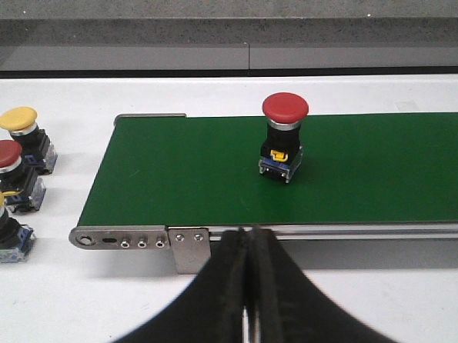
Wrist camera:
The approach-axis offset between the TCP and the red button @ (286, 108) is 207 mm.
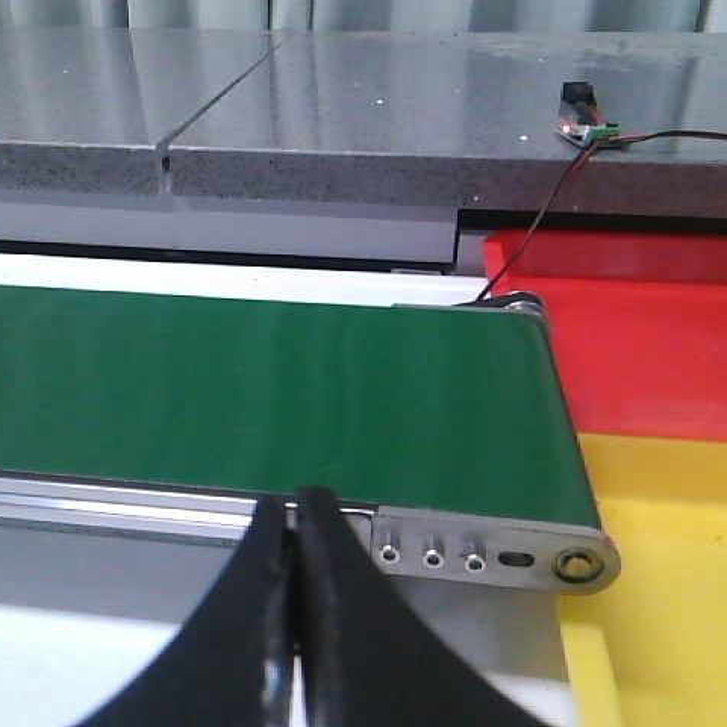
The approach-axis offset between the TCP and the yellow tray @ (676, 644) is 122 mm.
